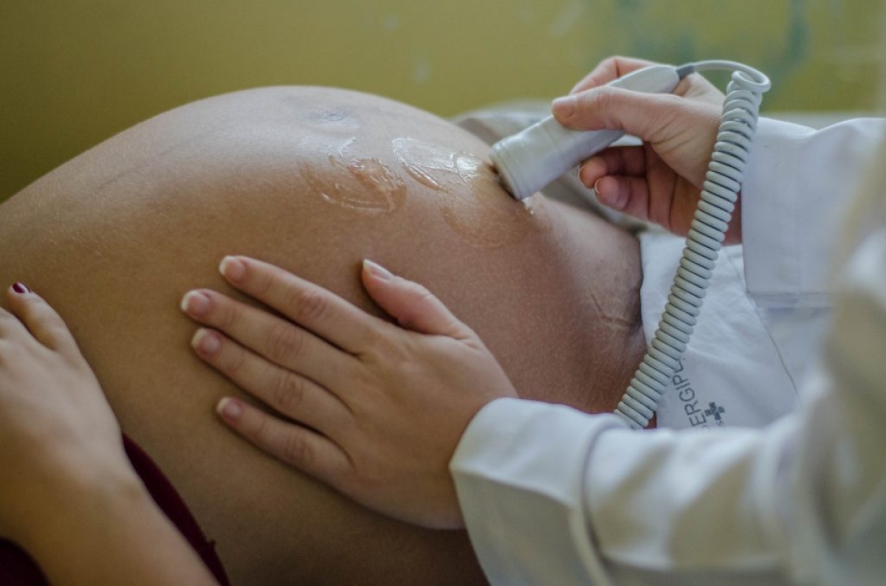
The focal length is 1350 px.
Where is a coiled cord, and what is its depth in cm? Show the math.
Location: (700, 239)
Endpoints: (641, 427), (750, 69)
Size in the image = √((750 − 641)² + (427 − 69)²) = 374 px
Real size ≈ 19.0 cm
Depth = focal length × real size ÷ size in the image = 1350 × 19.0 ÷ 374 = 68.6 cm
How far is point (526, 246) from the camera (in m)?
0.707
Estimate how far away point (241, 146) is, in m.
0.685
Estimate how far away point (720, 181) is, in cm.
68.7
